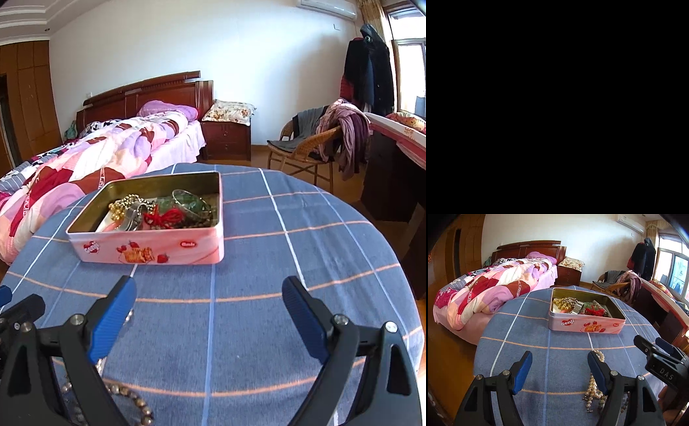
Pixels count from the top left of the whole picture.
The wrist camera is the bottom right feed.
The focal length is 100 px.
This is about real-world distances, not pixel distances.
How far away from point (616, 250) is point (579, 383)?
111.51 inches

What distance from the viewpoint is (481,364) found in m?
0.130

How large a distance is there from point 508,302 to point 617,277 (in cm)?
150.8

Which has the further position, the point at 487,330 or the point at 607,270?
the point at 607,270

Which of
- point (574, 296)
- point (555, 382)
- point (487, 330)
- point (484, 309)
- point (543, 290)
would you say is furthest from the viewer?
point (484, 309)

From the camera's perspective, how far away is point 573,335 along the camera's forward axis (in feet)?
0.745

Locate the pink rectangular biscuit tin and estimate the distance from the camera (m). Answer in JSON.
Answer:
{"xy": [587, 326], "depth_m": 0.226}

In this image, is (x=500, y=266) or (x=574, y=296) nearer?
(x=574, y=296)

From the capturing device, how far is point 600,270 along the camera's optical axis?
81.94 inches

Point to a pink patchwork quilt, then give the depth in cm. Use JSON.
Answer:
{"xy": [493, 291], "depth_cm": 46.4}

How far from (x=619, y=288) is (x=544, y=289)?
1117 millimetres

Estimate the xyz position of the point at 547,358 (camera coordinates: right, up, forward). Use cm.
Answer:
(-2.1, -5.8, 17.5)

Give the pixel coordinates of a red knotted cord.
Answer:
(596, 312)

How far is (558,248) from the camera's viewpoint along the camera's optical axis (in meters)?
1.731

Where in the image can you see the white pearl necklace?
(593, 388)

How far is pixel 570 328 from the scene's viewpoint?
0.745 ft

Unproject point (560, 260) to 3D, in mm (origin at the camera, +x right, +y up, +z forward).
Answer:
(14, 1464, 1868)

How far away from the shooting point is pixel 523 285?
62.9 centimetres

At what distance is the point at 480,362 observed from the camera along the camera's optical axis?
0.132 meters

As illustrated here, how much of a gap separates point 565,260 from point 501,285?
72.75 inches

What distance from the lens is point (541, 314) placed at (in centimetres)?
26.8
